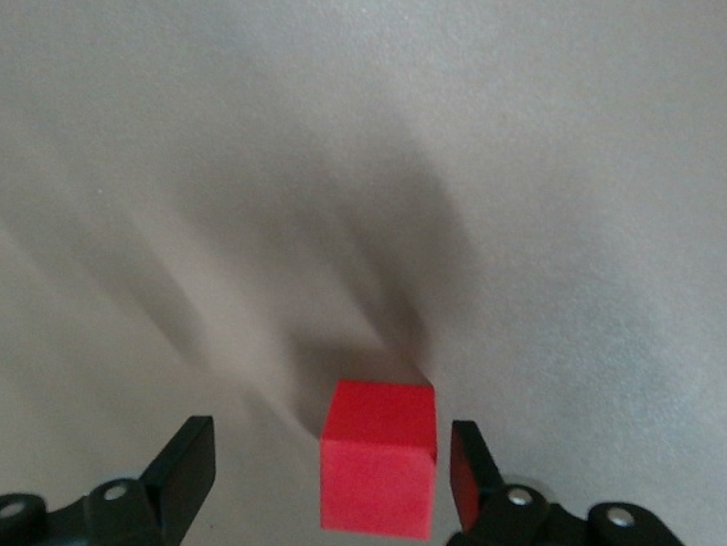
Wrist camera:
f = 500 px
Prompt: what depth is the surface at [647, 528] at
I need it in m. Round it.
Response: 0.10 meters

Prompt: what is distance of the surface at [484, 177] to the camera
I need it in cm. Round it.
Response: 14 centimeters

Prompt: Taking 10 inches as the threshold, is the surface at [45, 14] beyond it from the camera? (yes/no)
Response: no

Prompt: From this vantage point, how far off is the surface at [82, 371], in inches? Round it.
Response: 7 inches

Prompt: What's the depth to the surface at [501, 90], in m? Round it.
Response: 0.14 meters

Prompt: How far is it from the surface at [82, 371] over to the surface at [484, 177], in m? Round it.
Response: 0.15 meters

